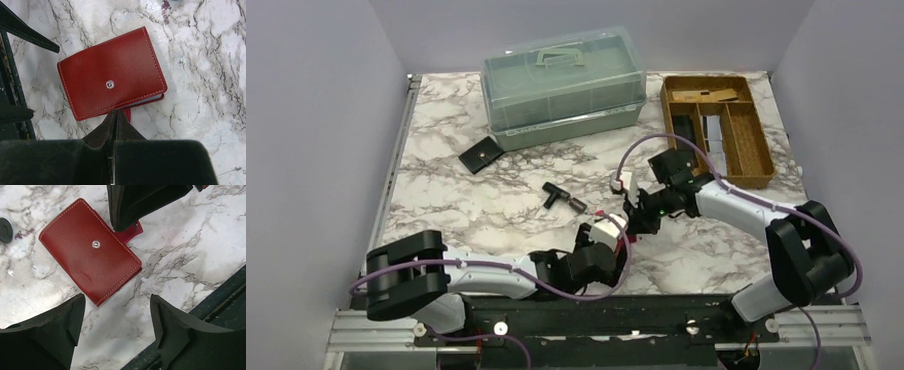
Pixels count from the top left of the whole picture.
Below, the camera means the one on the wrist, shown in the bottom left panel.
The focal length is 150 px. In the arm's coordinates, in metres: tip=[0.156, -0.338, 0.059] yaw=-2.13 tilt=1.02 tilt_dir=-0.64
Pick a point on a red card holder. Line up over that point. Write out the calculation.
Red card holder: at (90, 251)
Spot straight below the gripper: (114, 298)
Error right in the image ≈ -0.029 m
Error up in the image ≈ 0.052 m
Image right, in the arm's axes = (cos(yaw), sin(yaw)) = (cos(-2.13), sin(-2.13)) = (-0.531, -0.848)
Image up, in the arm's axes = (-sin(yaw), cos(yaw)) = (0.848, -0.531)
Move = error right × image right + error up × image up = -0.029 × (-0.531, -0.848) + 0.052 × (0.848, -0.531) = (0.059, -0.003) m
New position = tip + move = (0.156, -0.338) + (0.059, -0.003) = (0.215, -0.341) m
Length of the move = √(0.059² + (-0.003)²) = 0.059 m
Lined up before moving (within 0.02 m)? 0.059 ≥ 0.02, so no
